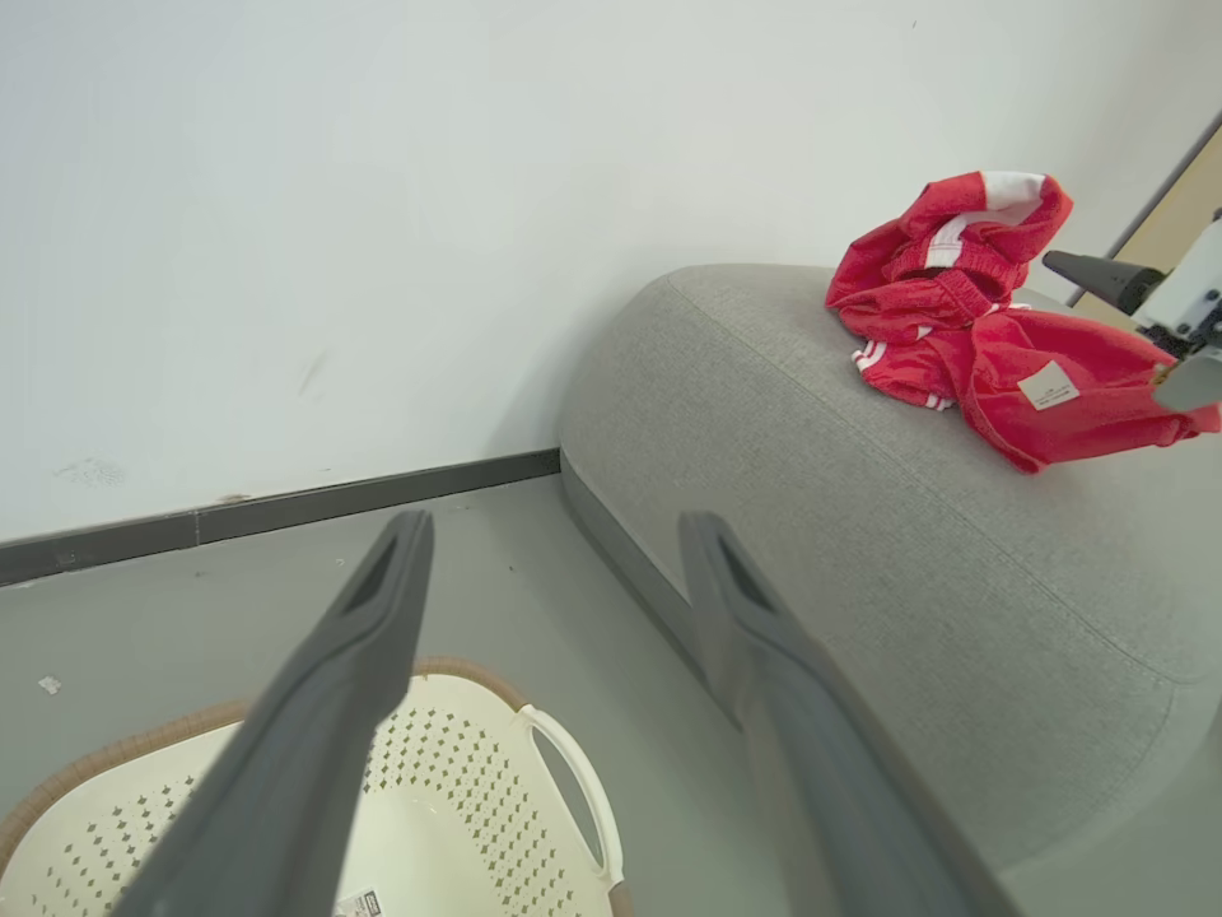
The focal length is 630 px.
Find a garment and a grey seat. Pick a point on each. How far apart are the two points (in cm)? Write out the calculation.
Garment: pixel (1043, 373), depth ≈ 39.9 cm
Grey seat: pixel (1020, 603), depth ≈ 37.6 cm
Offset in the image plane ≈ 14.6 cm
Depth offset = 39.9 - 37.6 = 2.3 cm
Total distance = sqrt(offset in the image plane^2 + depth offset^2) = sqrt(14.6^2 + 2.3^2) = 14.8 cm
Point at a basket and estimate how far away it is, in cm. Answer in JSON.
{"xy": [465, 836], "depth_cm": 43.9}
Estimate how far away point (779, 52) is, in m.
0.558
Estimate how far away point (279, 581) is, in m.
0.578
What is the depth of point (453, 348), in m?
0.597
